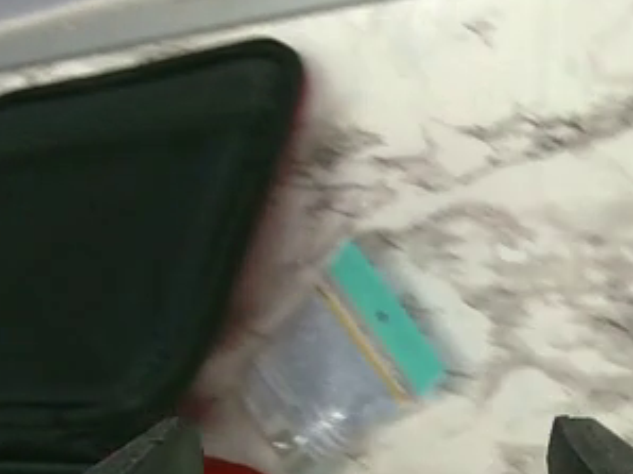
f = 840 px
Input: Is the separation between the point at [436, 273] and the camera under 80 cm?
A. No B. Yes
Output: B. Yes
Input: What's the distance from my viewpoint to the point at [326, 373]?
A. 19.3 cm B. 36.2 cm
Output: B. 36.2 cm
Input: From the camera, how far is the point at [86, 296]?
A. 57.8 cm B. 36.7 cm
Output: B. 36.7 cm
Input: camera to the point at [321, 147] distance pls
A. 25.8 cm B. 15.9 cm C. 67.7 cm D. 41.8 cm
Output: D. 41.8 cm
Input: What's the front-to-back distance from the point at [585, 358] to the point at [120, 256], relative to the camera?
A. 2.5 cm B. 10.7 cm C. 1.2 cm D. 5.2 cm
Output: D. 5.2 cm
Input: Please tell me the depth of the point at [362, 383] as seen from the camera.
A. 69.3 cm B. 257.5 cm C. 36.0 cm D. 133.6 cm
Output: C. 36.0 cm
